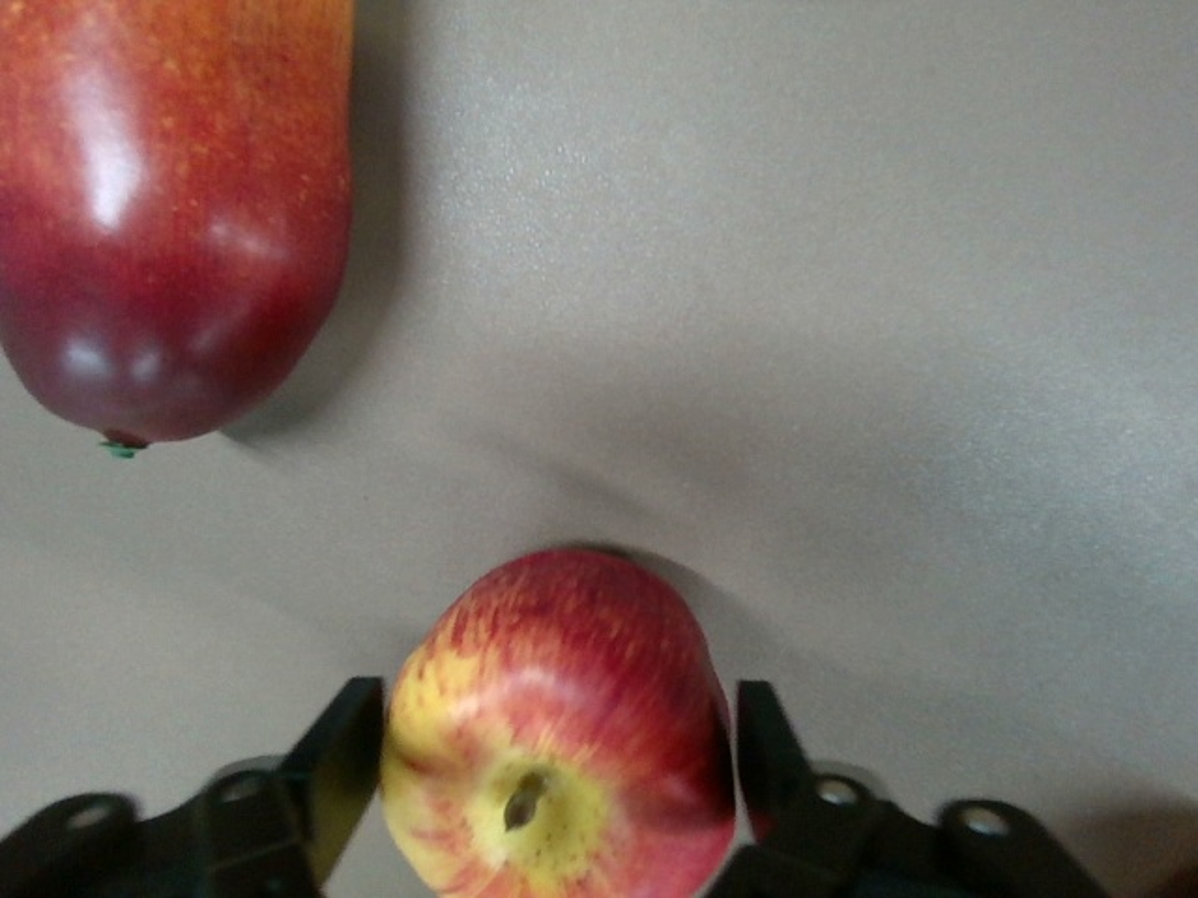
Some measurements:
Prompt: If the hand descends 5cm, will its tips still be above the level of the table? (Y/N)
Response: N

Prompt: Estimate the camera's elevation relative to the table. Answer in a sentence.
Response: The camera is at 17.3cm.

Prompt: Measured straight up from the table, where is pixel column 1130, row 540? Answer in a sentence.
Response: Its height is 0.0cm.

